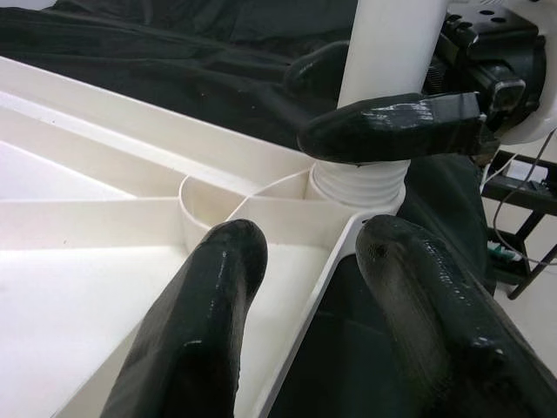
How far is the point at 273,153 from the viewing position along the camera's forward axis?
20.2cm

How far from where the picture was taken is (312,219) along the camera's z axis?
186 mm

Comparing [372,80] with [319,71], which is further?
[319,71]

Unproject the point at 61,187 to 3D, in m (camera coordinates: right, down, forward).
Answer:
(-0.137, -0.012, 0.218)

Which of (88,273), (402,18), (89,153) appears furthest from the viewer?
(89,153)

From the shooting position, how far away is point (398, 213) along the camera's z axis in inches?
9.04

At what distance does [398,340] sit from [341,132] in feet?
0.293

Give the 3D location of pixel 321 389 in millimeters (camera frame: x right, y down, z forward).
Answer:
(16, 73, 140)

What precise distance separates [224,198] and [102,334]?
0.085 m

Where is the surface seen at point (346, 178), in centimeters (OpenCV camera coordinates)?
(3.1, -1.4, 17.0)

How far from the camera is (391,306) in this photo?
7.7cm

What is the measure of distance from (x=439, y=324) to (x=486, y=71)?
12.2 cm

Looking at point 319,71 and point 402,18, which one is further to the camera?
point 319,71

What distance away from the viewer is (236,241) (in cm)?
8.3

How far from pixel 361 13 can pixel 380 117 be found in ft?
0.143

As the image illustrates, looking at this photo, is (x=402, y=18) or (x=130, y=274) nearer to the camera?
(x=402, y=18)

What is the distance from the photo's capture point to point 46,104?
0.252 metres

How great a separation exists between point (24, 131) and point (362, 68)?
227 mm

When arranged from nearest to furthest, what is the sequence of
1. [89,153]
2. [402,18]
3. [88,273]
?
[402,18] < [88,273] < [89,153]

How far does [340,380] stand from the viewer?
0.144m

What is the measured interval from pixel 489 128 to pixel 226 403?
0.499 ft

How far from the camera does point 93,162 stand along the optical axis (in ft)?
0.741

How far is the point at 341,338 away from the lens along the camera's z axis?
159 millimetres
